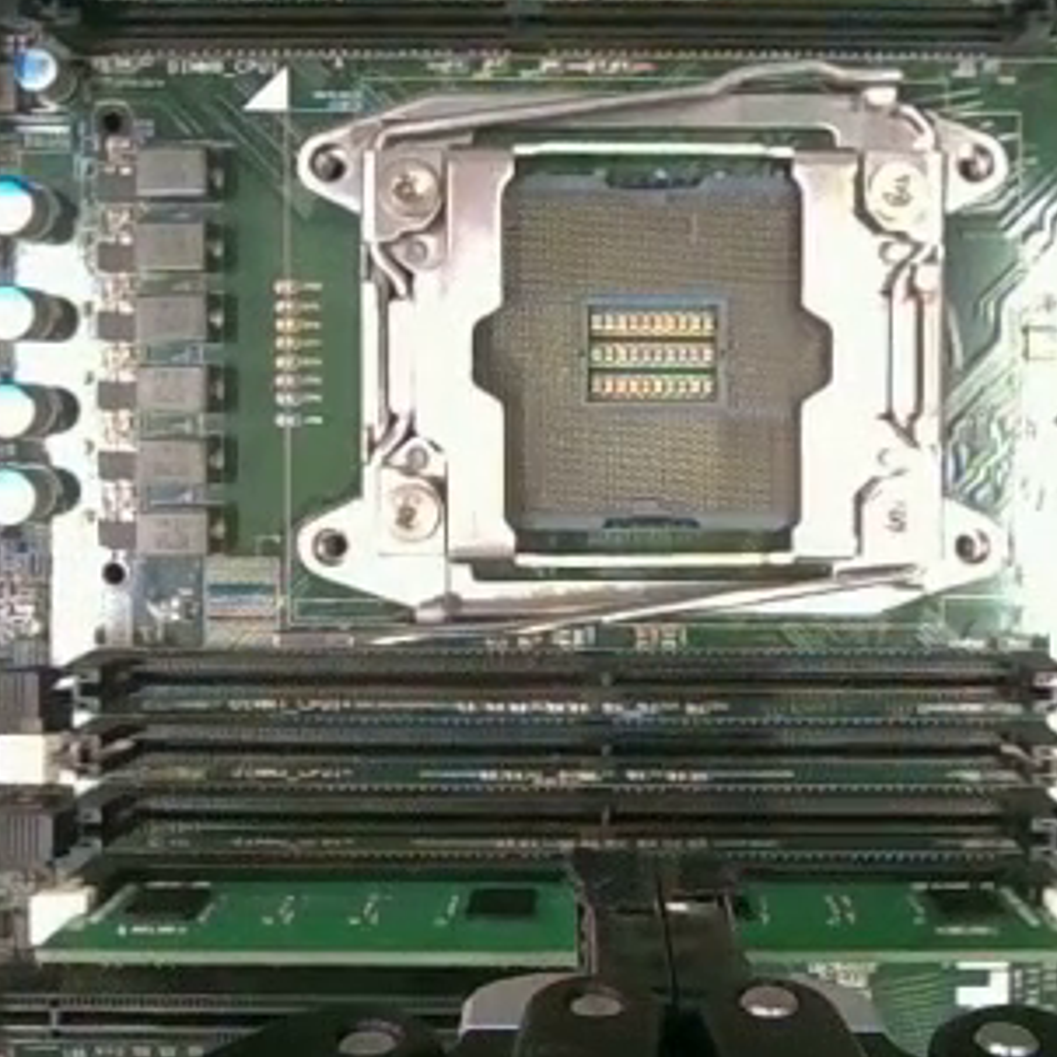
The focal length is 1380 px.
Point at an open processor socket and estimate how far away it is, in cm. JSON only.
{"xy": [649, 355], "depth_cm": 20.2}
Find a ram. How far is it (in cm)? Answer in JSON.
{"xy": [320, 915], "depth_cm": 19.2}
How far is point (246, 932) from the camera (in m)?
0.184
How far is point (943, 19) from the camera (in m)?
0.201
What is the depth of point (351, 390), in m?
0.204
